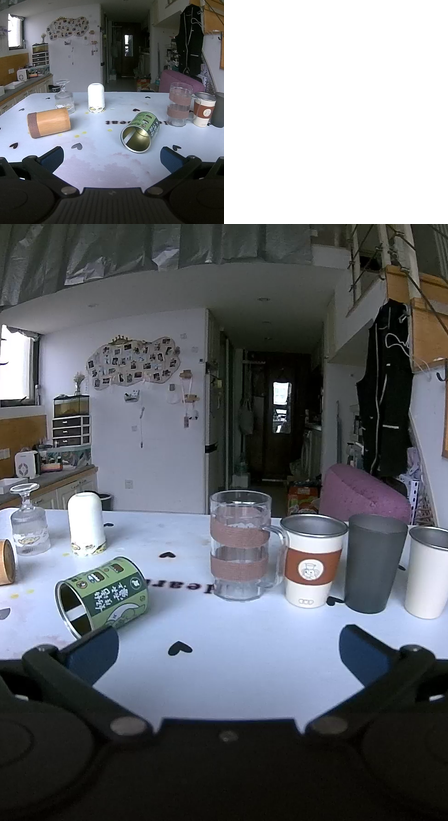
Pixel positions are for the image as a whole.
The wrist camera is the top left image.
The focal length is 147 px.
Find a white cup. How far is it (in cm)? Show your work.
Location: (96, 98)
Opposite edges: (95, 82), (97, 112)
Apparent span = √((97 - 95)² + (112 - 82)²) = 30 px
True span ≈ 10.6 cm
Depth = focal length · true span / apparent span = 147 · 10.6 / 30 = 51.9 cm
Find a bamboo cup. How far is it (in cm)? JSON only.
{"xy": [48, 122], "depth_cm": 36.2}
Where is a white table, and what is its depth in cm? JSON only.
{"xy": [104, 158], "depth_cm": 31.1}
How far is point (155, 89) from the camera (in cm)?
242.3
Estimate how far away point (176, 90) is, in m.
0.395
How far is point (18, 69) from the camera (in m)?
2.298
